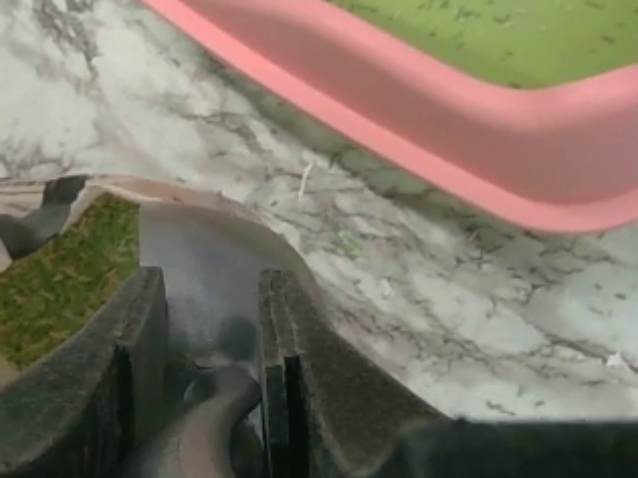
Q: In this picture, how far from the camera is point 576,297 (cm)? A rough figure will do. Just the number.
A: 43
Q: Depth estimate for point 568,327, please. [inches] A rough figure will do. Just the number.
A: 17
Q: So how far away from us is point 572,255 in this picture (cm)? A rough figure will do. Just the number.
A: 44
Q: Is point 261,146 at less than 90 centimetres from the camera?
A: yes
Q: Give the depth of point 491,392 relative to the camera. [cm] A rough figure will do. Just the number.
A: 43
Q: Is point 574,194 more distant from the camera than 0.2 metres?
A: yes
